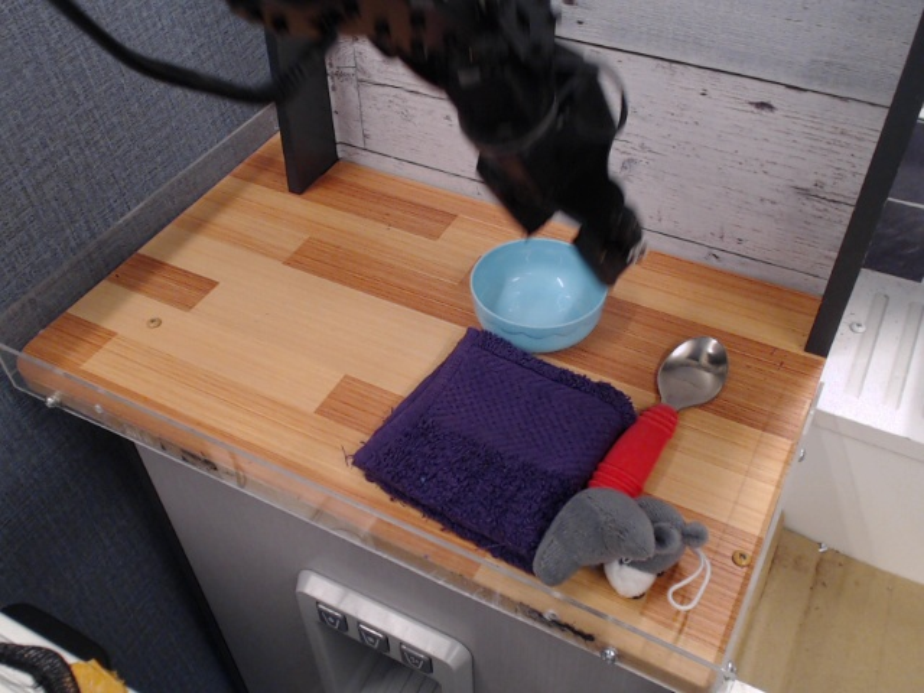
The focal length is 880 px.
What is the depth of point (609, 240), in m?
0.378
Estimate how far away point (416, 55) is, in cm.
31.6
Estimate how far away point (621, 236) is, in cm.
36.7
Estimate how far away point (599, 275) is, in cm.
40.2
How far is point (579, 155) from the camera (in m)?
0.372
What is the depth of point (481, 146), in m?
0.344
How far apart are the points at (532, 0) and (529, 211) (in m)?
0.146
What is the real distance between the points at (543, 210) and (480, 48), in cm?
14.4
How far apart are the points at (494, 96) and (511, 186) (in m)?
0.102
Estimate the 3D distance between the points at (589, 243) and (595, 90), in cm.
6.4
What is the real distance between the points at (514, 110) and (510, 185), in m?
0.093
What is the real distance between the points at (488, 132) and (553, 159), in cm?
3.3
